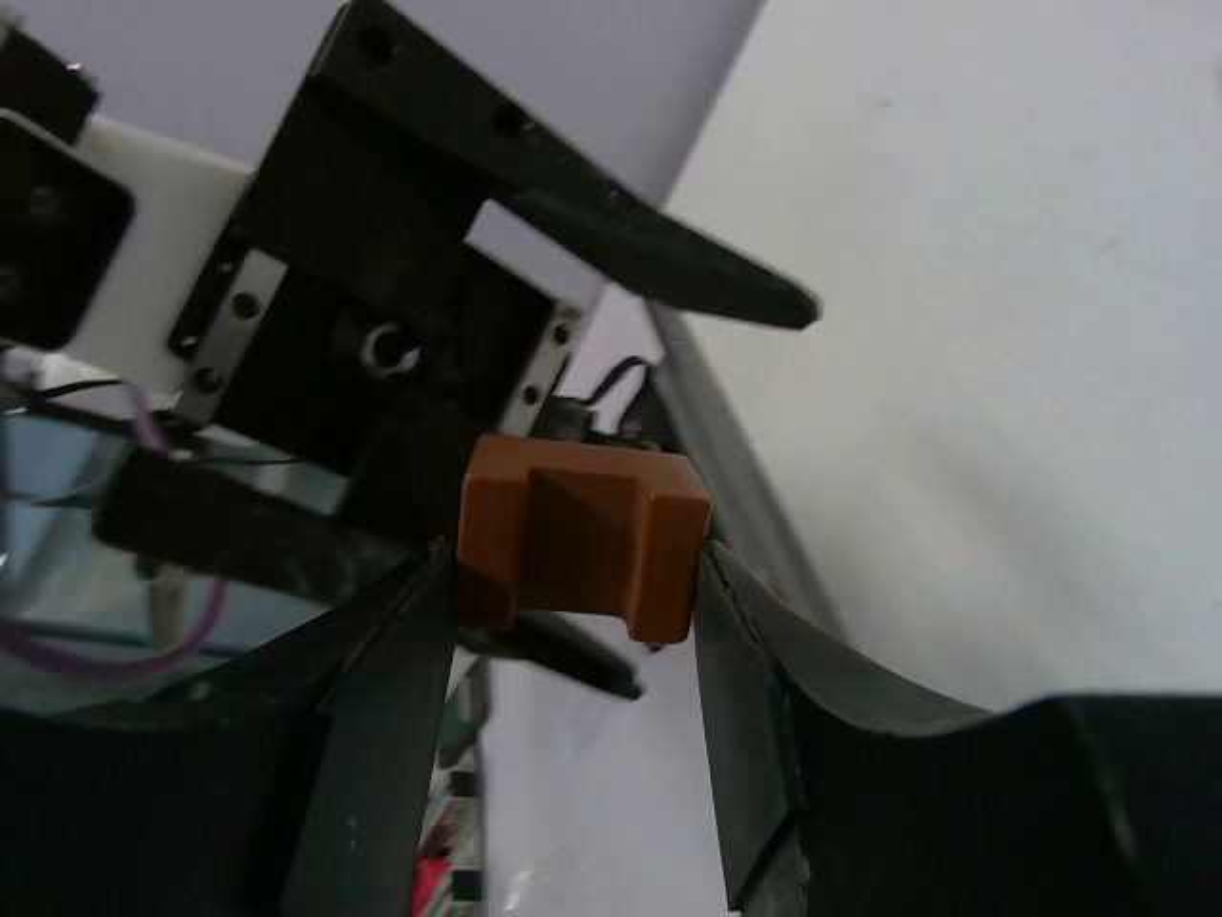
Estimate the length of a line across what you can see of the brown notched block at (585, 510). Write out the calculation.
Physical size ~ 3.2 cm
Edges: (575, 609), (592, 448)
Apparent size = sqrt((592 - 575)**2 + (609 - 448)**2) = 162 px
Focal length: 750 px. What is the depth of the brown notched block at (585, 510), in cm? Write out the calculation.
Depth = focal length * physical size / apparent size = 750 * 3.2 / 162 = 14.8 cm
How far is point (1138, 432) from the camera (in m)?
0.267
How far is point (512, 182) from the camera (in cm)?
16.9
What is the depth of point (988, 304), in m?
0.342
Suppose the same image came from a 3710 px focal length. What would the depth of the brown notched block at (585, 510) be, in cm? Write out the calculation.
Depth = focal length * physical size / apparent size = 3710 * 3.2 / 162 = 73.3 cm
